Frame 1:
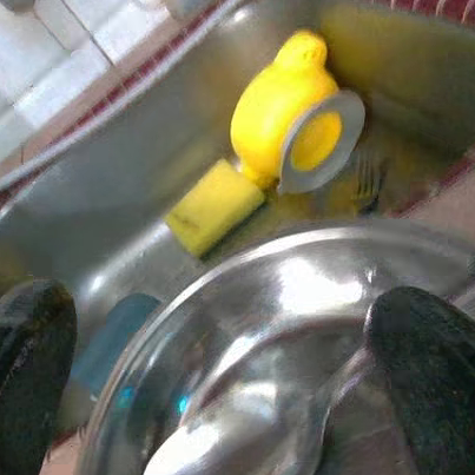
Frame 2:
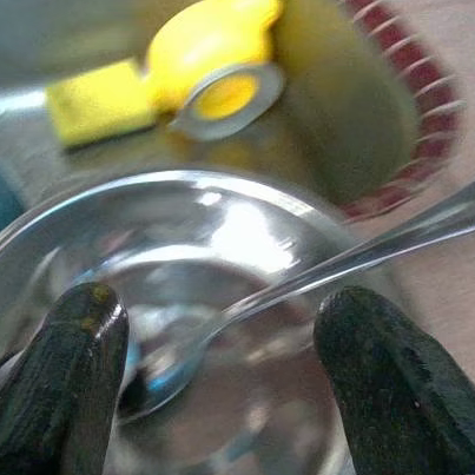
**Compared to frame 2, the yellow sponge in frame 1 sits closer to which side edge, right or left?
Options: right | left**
right

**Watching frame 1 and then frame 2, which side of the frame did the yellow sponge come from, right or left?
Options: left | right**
right

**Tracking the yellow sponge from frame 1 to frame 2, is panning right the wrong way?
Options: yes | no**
yes

